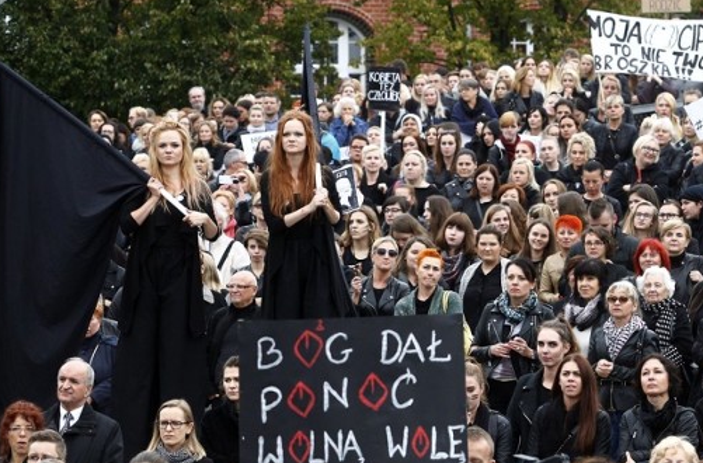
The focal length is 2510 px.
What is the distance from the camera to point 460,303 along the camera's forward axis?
1758 cm

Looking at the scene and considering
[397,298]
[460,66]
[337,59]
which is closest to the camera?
[397,298]

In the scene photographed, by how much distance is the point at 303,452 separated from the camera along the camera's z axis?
1173cm

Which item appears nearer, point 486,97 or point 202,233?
point 202,233

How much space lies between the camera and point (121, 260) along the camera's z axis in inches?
782

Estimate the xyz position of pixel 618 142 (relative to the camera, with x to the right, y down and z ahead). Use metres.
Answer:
(2.58, -0.86, 24.33)

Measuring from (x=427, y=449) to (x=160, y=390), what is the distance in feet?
11.6

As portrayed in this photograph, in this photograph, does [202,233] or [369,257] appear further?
[369,257]

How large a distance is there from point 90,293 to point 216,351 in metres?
1.82

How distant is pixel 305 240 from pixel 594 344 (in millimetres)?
2795

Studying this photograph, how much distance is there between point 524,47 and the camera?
47.4m

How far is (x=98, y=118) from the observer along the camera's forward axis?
1084 inches

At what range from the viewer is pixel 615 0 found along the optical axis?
4268 cm

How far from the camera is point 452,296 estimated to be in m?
17.4

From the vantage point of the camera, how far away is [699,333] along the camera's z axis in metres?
17.1

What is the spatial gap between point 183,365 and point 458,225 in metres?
4.83

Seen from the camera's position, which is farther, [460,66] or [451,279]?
[460,66]

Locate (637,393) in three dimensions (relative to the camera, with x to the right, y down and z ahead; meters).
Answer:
(1.79, 1.01, 15.72)

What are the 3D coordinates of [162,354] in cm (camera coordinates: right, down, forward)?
(-113, 73, 1502)

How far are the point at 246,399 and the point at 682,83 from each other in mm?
18811

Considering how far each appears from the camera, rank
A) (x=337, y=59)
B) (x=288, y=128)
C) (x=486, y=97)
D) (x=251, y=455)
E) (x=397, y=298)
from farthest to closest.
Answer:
(x=337, y=59) > (x=486, y=97) > (x=397, y=298) > (x=288, y=128) > (x=251, y=455)

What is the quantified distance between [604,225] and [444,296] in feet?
8.67

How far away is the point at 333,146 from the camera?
82.1 feet
